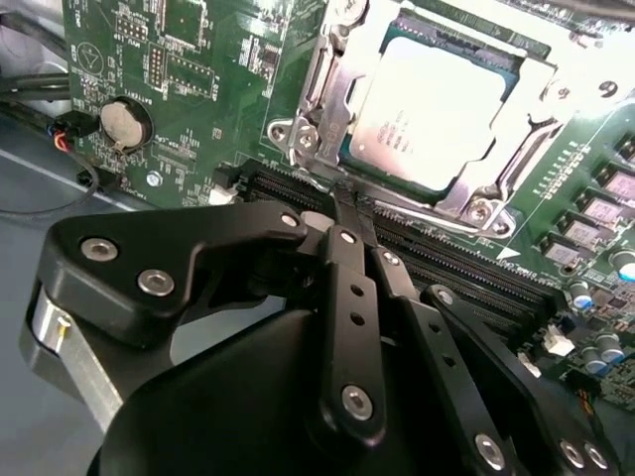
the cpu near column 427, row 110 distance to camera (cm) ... 13
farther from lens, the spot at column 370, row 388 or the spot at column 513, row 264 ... spot at column 513, row 264
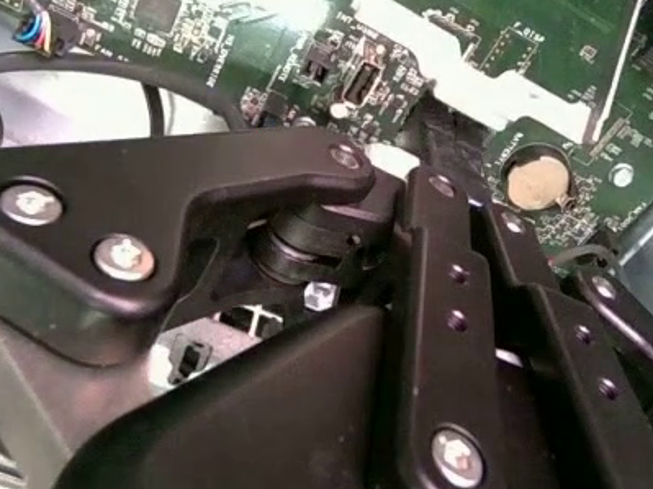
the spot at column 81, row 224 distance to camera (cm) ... 7
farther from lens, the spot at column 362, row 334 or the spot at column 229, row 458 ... spot at column 362, row 334
